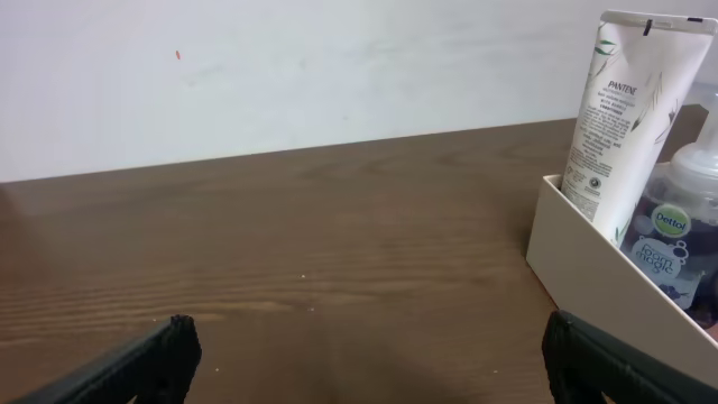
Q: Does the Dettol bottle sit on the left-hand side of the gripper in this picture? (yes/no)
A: No.
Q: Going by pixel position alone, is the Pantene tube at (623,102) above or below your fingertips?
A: Above.
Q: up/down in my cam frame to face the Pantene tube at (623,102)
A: Up.
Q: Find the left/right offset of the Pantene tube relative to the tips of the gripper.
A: Right 15.8 centimeters.
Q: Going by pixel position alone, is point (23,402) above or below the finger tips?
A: Below.
